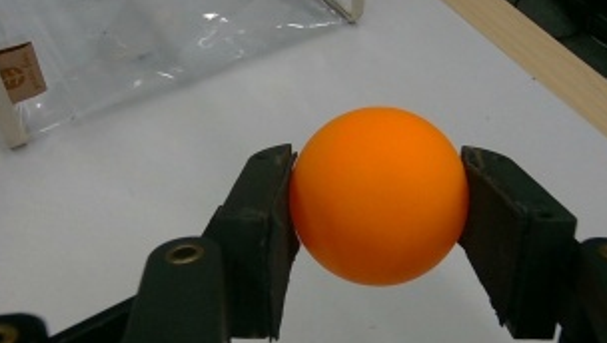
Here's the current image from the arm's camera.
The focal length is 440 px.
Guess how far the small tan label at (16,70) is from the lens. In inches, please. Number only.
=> 8.6
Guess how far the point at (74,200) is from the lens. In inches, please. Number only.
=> 9.4
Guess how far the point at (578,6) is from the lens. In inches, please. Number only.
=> 58.7
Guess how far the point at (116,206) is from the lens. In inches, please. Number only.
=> 9.4
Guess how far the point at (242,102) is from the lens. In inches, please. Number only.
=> 11.3
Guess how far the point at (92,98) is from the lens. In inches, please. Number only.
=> 10.8
